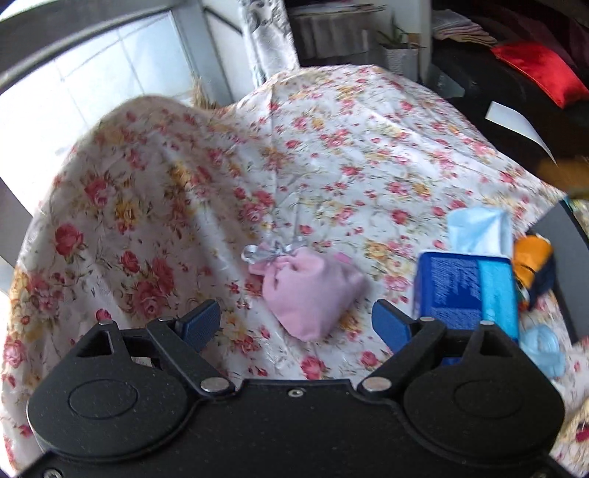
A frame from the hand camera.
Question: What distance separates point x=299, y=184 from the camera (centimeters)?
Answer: 35.4 cm

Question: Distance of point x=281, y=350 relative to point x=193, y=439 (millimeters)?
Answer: 205 mm

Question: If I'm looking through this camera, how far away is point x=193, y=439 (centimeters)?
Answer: 4.0 cm

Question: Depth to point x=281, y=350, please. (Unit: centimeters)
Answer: 23.6 cm

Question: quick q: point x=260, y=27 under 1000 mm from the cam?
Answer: yes

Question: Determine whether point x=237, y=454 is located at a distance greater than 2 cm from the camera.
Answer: yes

